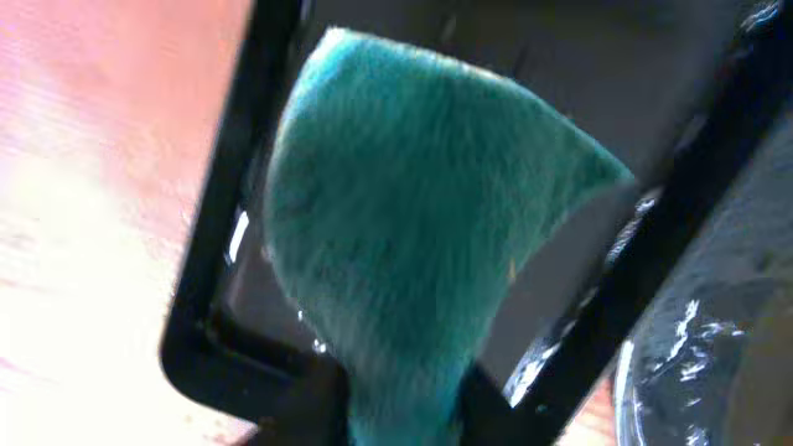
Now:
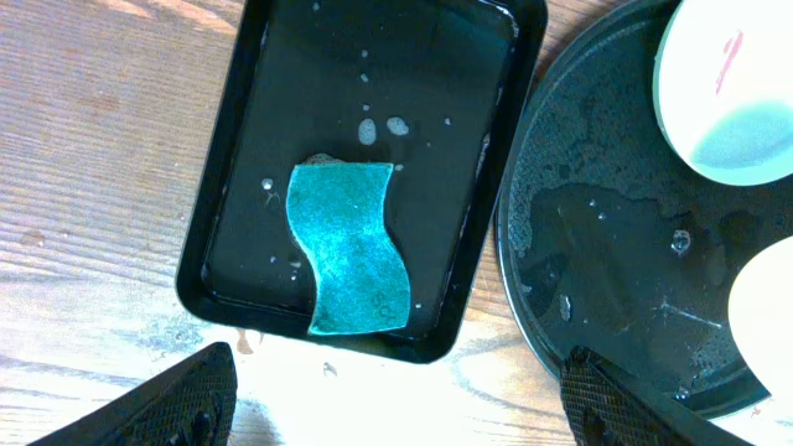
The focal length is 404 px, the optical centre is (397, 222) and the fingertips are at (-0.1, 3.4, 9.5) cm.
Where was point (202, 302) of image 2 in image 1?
[196, 373]
